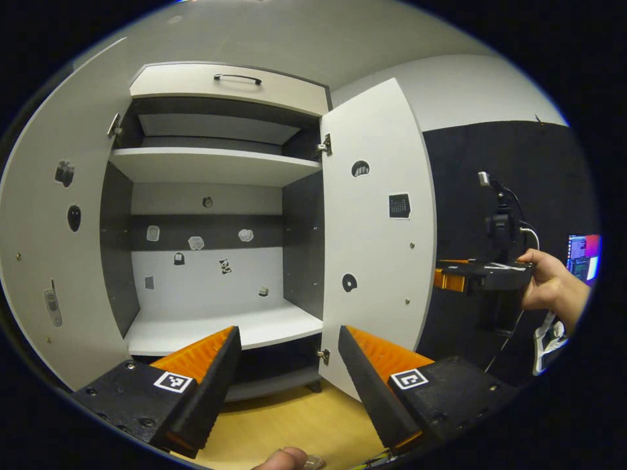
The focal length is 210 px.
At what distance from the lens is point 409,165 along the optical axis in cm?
28.4

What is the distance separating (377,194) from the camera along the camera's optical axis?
341mm

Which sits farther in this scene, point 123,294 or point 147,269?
point 147,269

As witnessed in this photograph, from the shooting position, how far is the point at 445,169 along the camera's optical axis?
1.057 meters

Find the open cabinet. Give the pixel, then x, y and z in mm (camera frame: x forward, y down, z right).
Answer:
[210,166], at (417, -183, -233)

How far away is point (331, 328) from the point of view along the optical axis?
431 mm

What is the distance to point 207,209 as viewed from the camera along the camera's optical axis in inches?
21.84

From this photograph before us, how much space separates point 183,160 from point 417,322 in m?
0.546

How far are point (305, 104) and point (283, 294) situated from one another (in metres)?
0.662

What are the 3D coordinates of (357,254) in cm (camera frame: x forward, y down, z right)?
(38.0, 4.0, 8.2)

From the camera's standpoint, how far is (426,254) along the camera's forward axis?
0.265m

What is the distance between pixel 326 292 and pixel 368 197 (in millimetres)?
249

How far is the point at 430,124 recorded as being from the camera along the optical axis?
1303mm

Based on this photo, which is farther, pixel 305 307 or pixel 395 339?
pixel 305 307

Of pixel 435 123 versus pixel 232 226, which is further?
pixel 435 123

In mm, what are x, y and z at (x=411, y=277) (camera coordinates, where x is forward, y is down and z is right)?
(282, 69, 147)

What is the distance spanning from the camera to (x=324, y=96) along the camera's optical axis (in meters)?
0.469

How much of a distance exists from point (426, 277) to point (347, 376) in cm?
32.1
